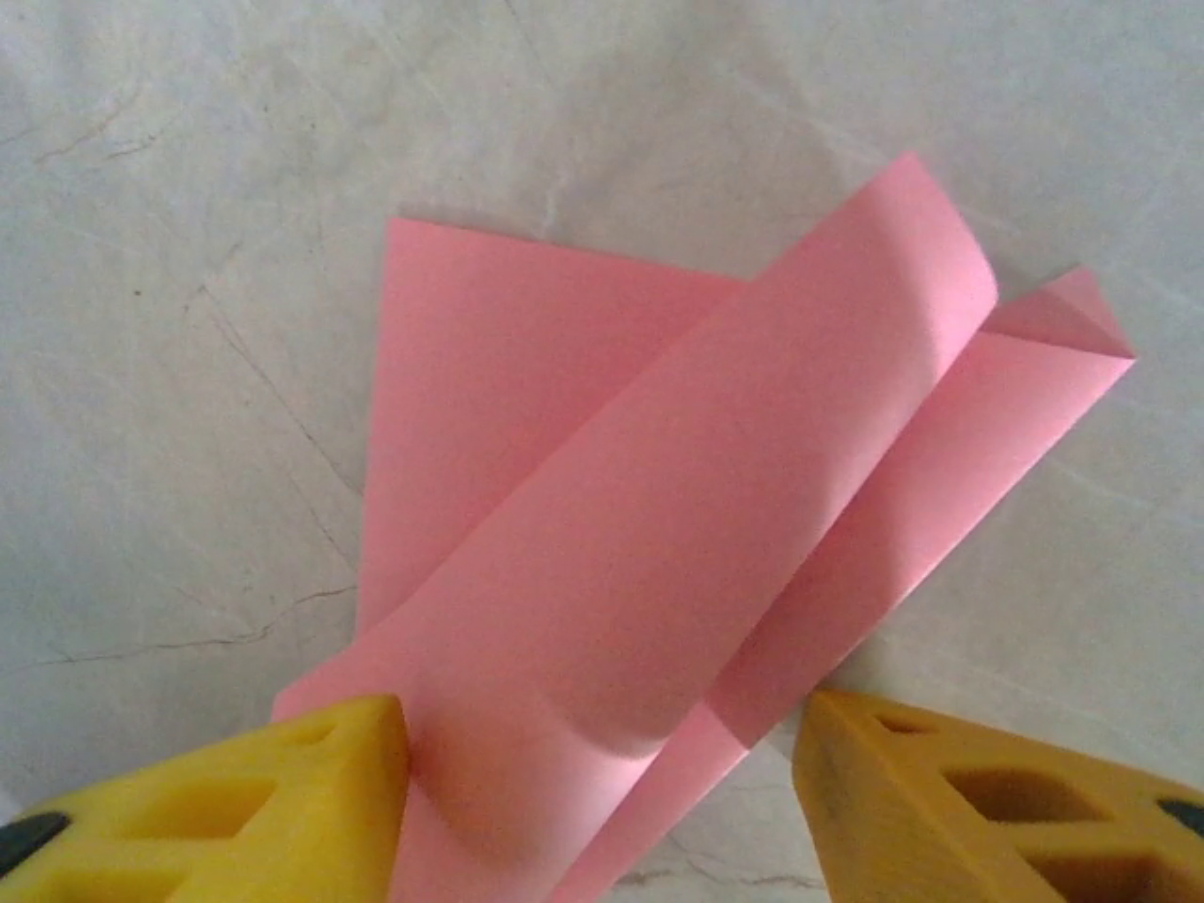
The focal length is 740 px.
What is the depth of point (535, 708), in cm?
8.3
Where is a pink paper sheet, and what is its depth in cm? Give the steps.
Position in the image: (561, 634)
Opposite edges: (410, 799), (951, 207)
Size in the image = sqrt((951 - 410)^2 + (799 - 207)^2) = 802 px
Real size: about 9.1 cm
Depth = focal length * real size / size in the image = 740 * 9.1 / 802 = 8.4 cm
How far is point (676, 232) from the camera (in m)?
0.086
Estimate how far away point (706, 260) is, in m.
0.085
